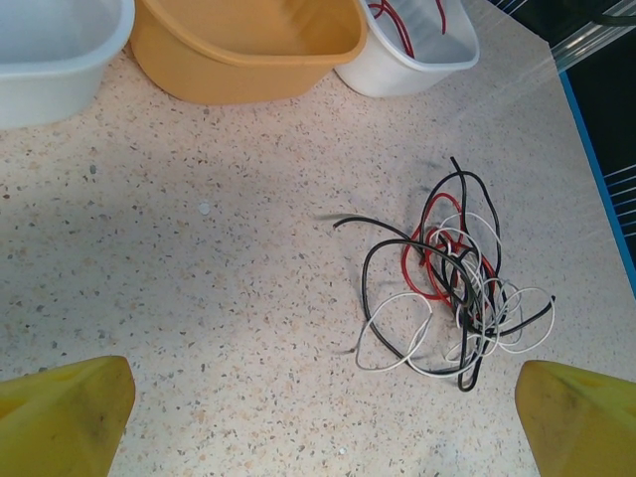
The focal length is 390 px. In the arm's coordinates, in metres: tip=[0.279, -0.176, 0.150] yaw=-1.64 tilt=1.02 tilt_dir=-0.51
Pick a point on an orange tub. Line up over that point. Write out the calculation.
Orange tub: at (211, 52)
Going straight down, the gripper lands at: (171, 389)
Gap right in the image: about -0.023 m (measured in the arm's xy plane; from this camera angle, the point appears right of the landing spot)
Gap up in the image: about 0.160 m
Image right, in the arm's axes = (cos(yaw), sin(yaw)) = (cos(-1.64), sin(-1.64)) = (-0.069, -0.998)
Image up, in the arm's axes = (-sin(yaw), cos(yaw)) = (0.998, -0.069)
Move = gap right * image right + gap up * image up = -0.023 * (-0.069, -0.998) + 0.160 * (0.998, -0.069) = (0.161, 0.012) m
Goal = tip + move = (0.279, -0.176) + (0.161, 0.012) = (0.440, -0.164) m
Length of the move = sqrt(0.161^2 + 0.012^2) = 0.161 m
Lined up already (within 0.02 m)? 0.161 >= 0.02, so no
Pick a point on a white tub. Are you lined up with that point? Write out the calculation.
White tub: at (58, 44)
Going straight down, the gripper lands at: (171, 389)
Gap right in the image: about -0.094 m
Gap up in the image: about 0.179 m
Image right, in the arm's axes = (cos(yaw), sin(yaw)) = (cos(-1.64), sin(-1.64)) = (-0.069, -0.998)
Image up, in the arm's axes = (-sin(yaw), cos(yaw)) = (0.998, -0.069)
Move = gap right * image right + gap up * image up = -0.094 * (-0.069, -0.998) + 0.179 * (0.998, -0.069) = (0.185, 0.081) m
Goal = tip + move = (0.279, -0.176) + (0.185, 0.081) = (0.464, -0.095) m
Length of the move = sqrt(0.185^2 + 0.081^2) = 0.202 m
Lined up (within 0.02 m)? 0.202 >= 0.02, so no
